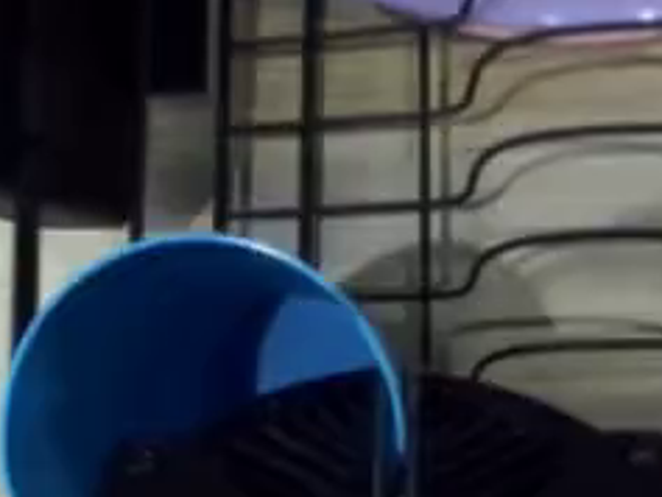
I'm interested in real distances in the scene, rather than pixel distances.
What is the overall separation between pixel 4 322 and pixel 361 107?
13.9 centimetres

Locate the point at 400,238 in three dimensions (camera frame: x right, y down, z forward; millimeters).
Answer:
(22, -3, 319)

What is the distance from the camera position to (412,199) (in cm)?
32.0

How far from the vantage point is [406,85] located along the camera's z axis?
327 millimetres

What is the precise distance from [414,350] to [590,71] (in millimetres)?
102

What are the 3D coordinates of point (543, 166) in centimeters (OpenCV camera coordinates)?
(6.6, -2.5, 31.4)

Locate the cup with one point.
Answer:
(185, 383)

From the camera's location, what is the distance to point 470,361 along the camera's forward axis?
1.012 ft

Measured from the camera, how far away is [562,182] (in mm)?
311

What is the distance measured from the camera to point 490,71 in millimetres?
321

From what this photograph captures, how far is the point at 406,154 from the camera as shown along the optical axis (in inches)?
12.71

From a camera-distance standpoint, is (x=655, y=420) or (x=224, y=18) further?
(x=224, y=18)

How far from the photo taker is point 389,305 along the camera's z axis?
12.46 inches

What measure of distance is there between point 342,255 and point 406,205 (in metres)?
0.026

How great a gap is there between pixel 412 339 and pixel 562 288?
0.048 meters

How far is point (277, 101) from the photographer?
335mm
